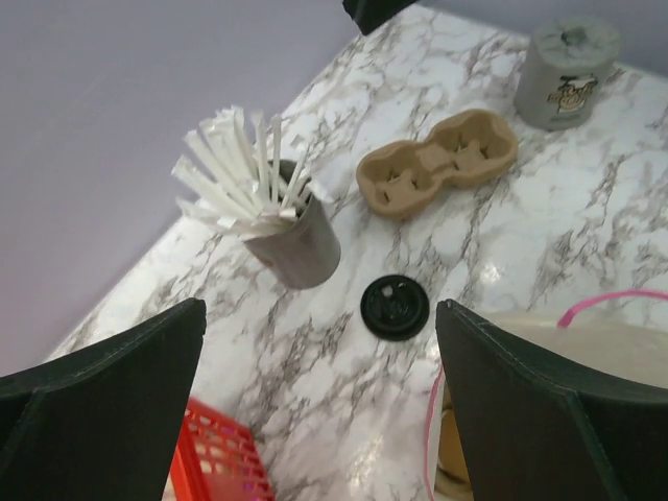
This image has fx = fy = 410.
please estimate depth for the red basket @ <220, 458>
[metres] Approximately 0.362 m
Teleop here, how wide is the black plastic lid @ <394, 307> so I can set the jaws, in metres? Approximately 0.088 m
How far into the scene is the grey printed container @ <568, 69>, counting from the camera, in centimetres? Approximately 50.8 cm
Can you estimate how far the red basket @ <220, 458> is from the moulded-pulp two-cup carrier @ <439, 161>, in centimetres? Approximately 43.4 cm
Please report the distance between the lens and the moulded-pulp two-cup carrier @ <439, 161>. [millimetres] Approximately 549 mm
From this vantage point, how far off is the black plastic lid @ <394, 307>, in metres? Approximately 0.522 m
